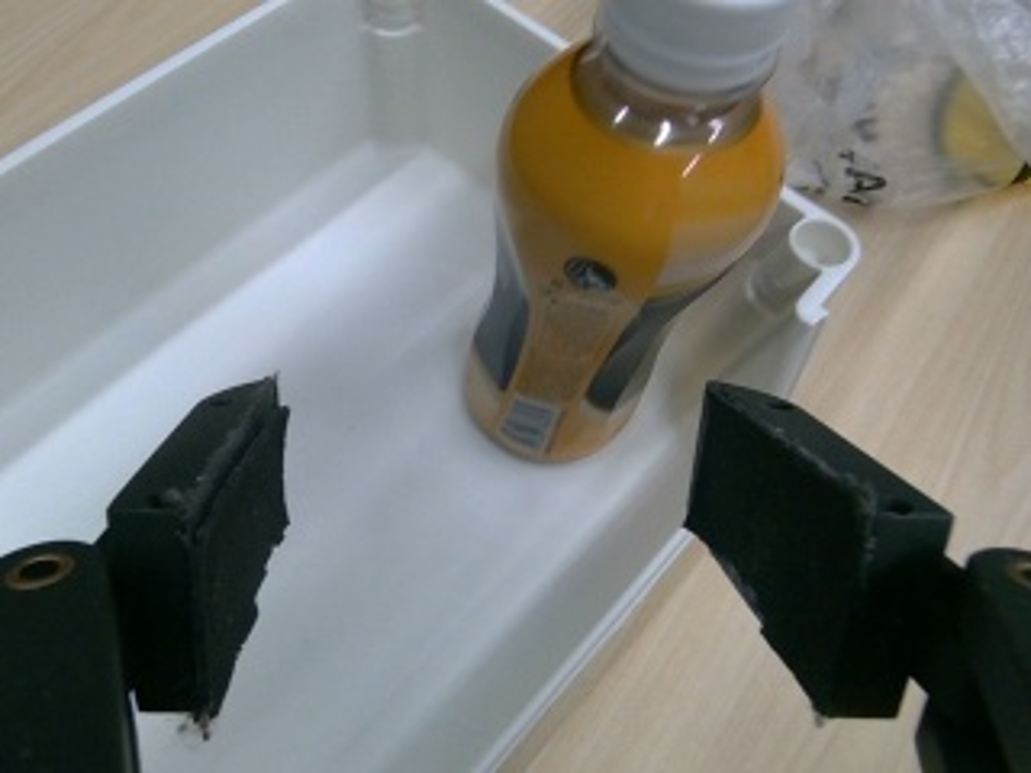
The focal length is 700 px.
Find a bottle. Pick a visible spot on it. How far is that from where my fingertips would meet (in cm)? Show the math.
Where the fingertips would meet: at (488, 433), depth ≈ 11.4 cm
Bottle: at (639, 162), depth ≈ 13.0 cm
Forward = object depth - fingertip depth = 13.0 - 11.4 = 1.6 cm
Right of the fingertips ≈ 3.0 cm
Down from the fingertips ≈ -4.9 cm
Distance = √(forward² + right² + down²) = √(1.6² + 3.0² + (-4.9)²) = 6.0 cm
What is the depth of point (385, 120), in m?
0.292
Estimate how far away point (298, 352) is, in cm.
26.4
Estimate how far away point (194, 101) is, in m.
0.226
